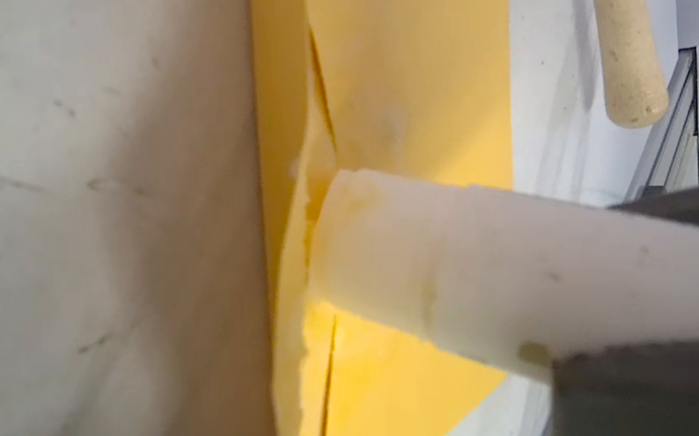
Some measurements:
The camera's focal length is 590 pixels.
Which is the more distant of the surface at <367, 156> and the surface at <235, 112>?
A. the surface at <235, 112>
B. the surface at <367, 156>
B.
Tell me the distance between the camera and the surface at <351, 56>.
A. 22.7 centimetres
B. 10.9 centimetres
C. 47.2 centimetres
B.
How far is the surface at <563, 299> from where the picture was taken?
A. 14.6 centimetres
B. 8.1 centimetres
B.
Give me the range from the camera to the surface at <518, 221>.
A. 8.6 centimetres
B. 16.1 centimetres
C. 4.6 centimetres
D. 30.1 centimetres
A.
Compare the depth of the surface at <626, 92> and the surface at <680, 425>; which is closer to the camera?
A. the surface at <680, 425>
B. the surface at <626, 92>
A.
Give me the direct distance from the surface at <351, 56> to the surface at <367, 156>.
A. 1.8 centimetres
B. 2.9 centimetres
A.
